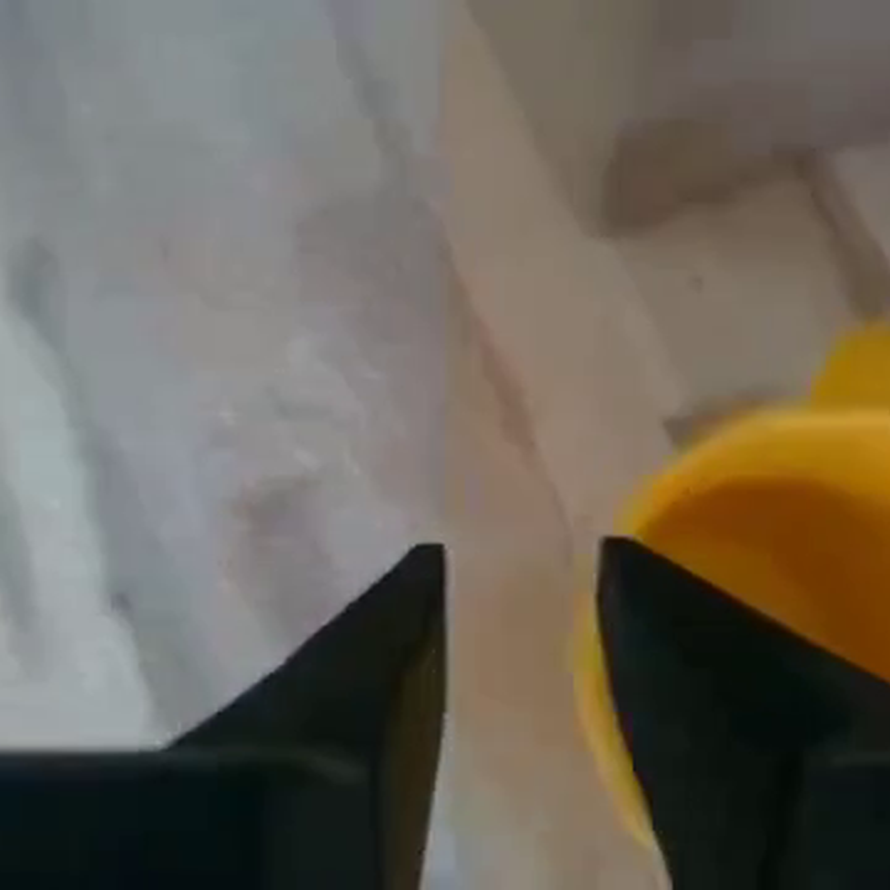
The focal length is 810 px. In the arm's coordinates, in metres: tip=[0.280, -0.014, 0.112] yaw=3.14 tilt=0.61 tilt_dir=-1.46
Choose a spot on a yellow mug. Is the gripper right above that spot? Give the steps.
Yellow mug: pixel (831, 508)
Spot straight below the gripper: (527, 618)
Offset right in the picture ≈ 0.064 m
Offset up in the picture ≈ 0.020 m
Picture right, in the arm's axes = (cos(yaw), sin(yaw)) = (cos(3.14), sin(3.14)) = (-1.000, 0.002)
Picture up, in the arm's axes = (-sin(yaw), cos(yaw)) = (-0.002, -1.000)
Move = offset right · picture right + offset up · picture up = 0.064 · (-1.000, 0.002) + 0.020 · (-0.002, -1.000) = (-0.064, -0.020) m
Goal = tip + move = (0.280, -0.014) + (-0.064, -0.020) = (0.216, -0.034) m
Distance to move = √((-0.064)² + (-0.020)²) = 0.067 m
Lined up (within 0.02 m)? 0.067 ≥ 0.02, so no
